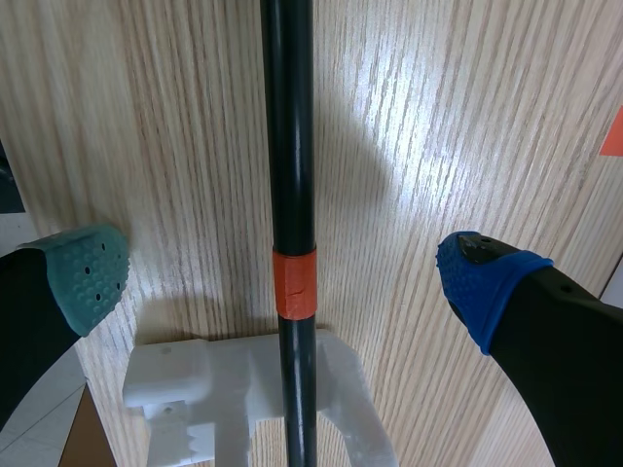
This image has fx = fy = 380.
Input: In this picture, how far from the camera is the white stand at (244, 390)? It may not be in the frame, in which case answer 'absent'.
Output: 13.4 cm.
Input: How far away does point (244, 206) sit from the point where this was shot?
Output: 12.2 cm.
Input: How much distance separates the camera from point (336, 125)?
Output: 11.5 cm.
Input: Tell me how far into the scene the black rod at (290, 175) sits, measured from the camera. It may not be in the frame, in which case answer 'absent'.
Output: 8.5 cm.
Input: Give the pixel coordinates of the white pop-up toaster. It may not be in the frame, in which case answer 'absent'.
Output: absent
